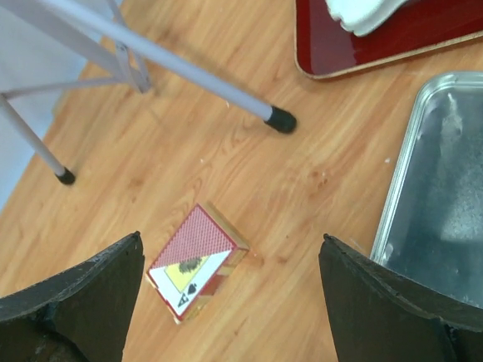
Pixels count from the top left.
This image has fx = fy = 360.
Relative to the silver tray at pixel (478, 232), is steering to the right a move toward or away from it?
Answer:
toward
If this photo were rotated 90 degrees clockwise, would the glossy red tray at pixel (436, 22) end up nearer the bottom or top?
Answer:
bottom
